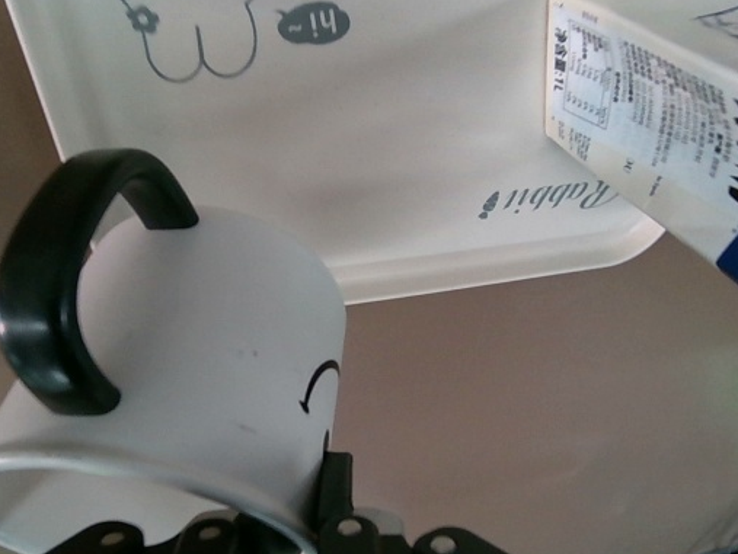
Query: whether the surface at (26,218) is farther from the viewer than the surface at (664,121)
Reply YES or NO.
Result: NO.
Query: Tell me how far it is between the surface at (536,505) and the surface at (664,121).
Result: 44.7 cm.
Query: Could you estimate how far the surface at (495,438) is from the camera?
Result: 44.9 cm.
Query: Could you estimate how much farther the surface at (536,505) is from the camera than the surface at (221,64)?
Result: 33.0 cm.
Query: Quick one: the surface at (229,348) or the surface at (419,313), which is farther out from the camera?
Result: The surface at (419,313).
